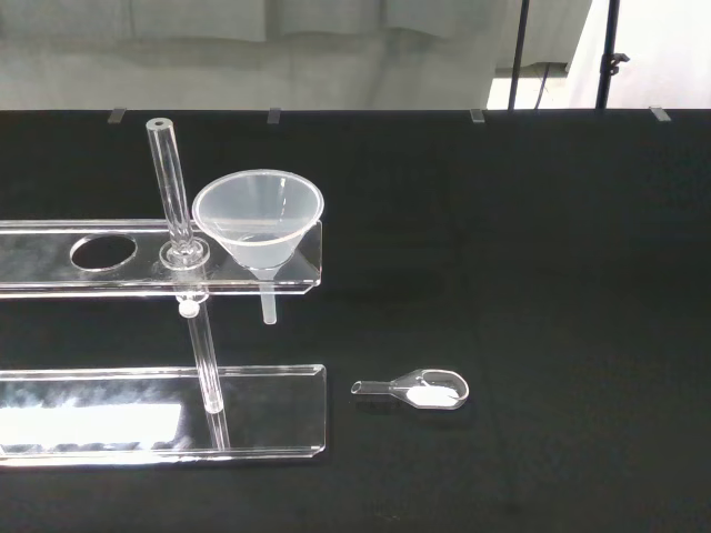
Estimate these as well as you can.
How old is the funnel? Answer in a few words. Can't tell from the photo.
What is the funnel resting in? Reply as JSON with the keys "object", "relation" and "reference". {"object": "funnel", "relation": "in", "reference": "clear rack"}
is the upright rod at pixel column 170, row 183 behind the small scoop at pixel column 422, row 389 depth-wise no
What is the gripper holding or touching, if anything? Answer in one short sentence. No gripper is visible in the photo, and nothing is seen being held.
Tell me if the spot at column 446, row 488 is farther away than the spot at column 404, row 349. no
